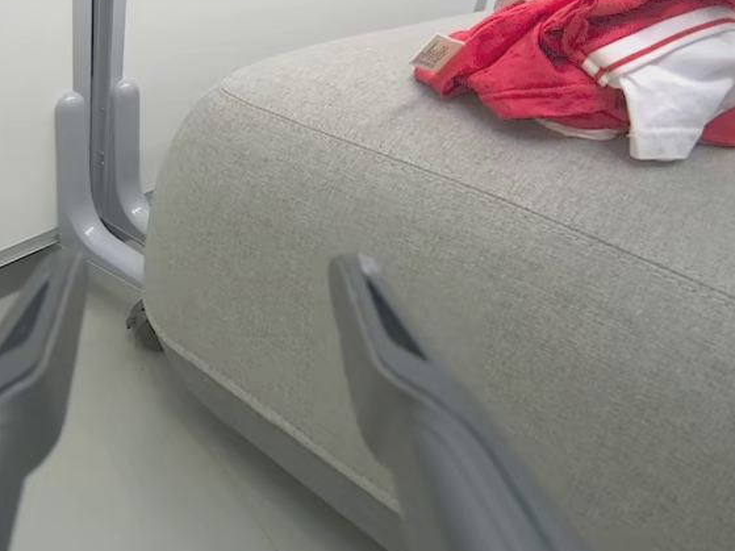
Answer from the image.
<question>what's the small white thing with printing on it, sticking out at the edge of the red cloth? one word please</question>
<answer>tag</answer>
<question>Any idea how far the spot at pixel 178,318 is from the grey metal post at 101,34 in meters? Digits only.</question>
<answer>0.346</answer>
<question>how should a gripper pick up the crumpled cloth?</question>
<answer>pinch a raised fold gently and lift it straight up so it doesn't drag.</answer>
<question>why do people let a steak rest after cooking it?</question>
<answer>so it stays juicy</answer>
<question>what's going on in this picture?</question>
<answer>a gripper is in front of a rounded grey upholstered seat with some crumpled red and white fabric lying on top.</answer>
